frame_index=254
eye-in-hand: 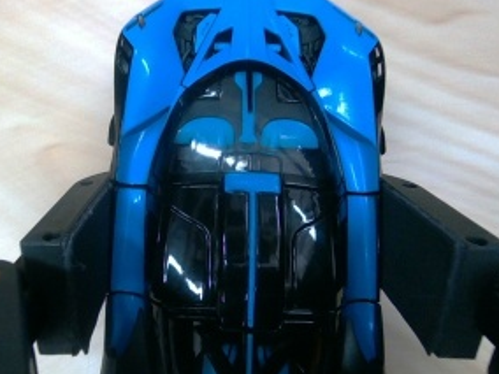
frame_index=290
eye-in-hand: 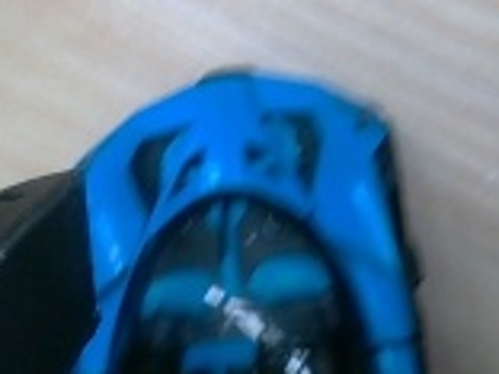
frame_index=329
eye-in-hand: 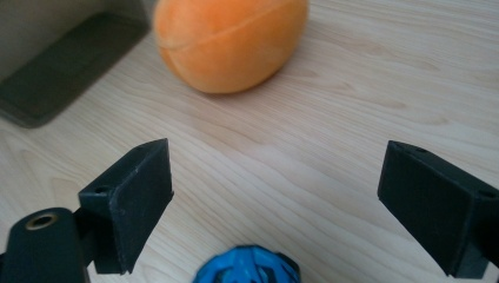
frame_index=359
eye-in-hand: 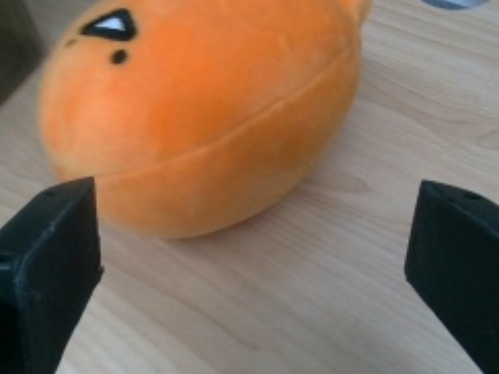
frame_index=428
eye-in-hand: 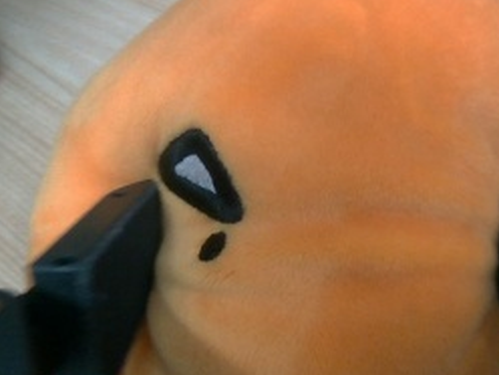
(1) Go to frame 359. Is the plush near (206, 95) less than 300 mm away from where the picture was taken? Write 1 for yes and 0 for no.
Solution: 1
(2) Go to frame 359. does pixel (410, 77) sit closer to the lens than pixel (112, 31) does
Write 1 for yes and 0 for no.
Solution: 0
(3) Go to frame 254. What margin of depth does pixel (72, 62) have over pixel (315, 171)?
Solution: 49 mm
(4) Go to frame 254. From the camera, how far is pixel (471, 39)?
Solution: 151 mm
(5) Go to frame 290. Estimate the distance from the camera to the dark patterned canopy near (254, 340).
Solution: 113 mm
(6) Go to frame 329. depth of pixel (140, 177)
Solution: 75 mm
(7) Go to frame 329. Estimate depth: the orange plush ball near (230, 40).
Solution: 182 mm
